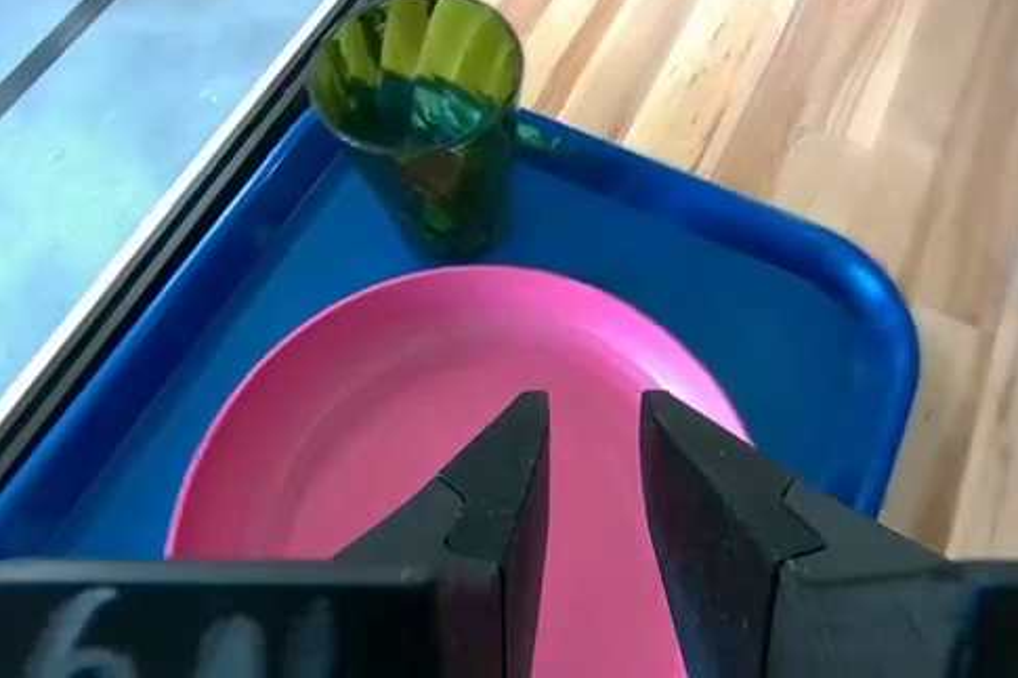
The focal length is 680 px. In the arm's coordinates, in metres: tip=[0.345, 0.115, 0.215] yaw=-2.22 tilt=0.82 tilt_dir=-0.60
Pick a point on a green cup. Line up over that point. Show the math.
Green cup: pixel (416, 66)
Where the gripper would land: (589, 567)
Error right in the image ≈ -0.076 m
Error up in the image ≈ 0.220 m
Image right, in the arm's axes = (cos(yaw), sin(yaw)) = (cos(-2.22), sin(-2.22)) = (-0.605, -0.797)
Image up, in the arm's axes = (-sin(yaw), cos(yaw)) = (0.797, -0.605)
Move = error right × image right + error up × image up = -0.076 × (-0.605, -0.797) + 0.220 × (0.797, -0.605) = (0.221, -0.073) m
Goal = tip + move = (0.345, 0.115) + (0.221, -0.073) = (0.566, 0.042) m
Distance to move = √(0.221² + (-0.073)²) = 0.233 m
Already lined up (within 0.02 m)? 0.233 ≥ 0.02, so no
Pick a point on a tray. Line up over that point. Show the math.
Tray: pixel (760, 288)
Where the gripper would land: (589, 567)
Error right in the image ≈ 0.096 m
Error up in the image ≈ 0.140 m
Image right, in the arm's axes = (cos(yaw), sin(yaw)) = (cos(-2.22), sin(-2.22)) = (-0.605, -0.797)
Image up, in the arm's axes = (-sin(yaw), cos(yaw)) = (0.797, -0.605)
Move = error right × image right + error up × image up = 0.096 × (-0.605, -0.797) + 0.140 × (0.797, -0.605) = (0.054, -0.161) m
Goal = tip + move = (0.345, 0.115) + (0.054, -0.161) = (0.399, -0.046) m
Distance to move = √(0.054² + (-0.161)²) = 0.170 m
Already lined up (within 0.02 m)? 0.170 ≥ 0.02, so no
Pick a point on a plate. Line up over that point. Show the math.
Plate: pixel (374, 393)
Where the gripper would land: (589, 567)
Error right in the image ≈ -0.100 m
Error up in the image ≈ 0.077 m
Image right, in the arm's axes = (cos(yaw), sin(yaw)) = (cos(-2.22), sin(-2.22)) = (-0.605, -0.797)
Image up, in the arm's axes = (-sin(yaw), cos(yaw)) = (0.797, -0.605)
Move = error right × image right + error up × image up = -0.100 × (-0.605, -0.797) + 0.077 × (0.797, -0.605) = (0.122, 0.033) m
Goal = tip + move = (0.345, 0.115) + (0.122, 0.033) = (0.467, 0.148) m
Distance to move = √(0.122² + 0.033²) = 0.126 m
Already lined up (within 0.02 m)? 0.126 ≥ 0.02, so no
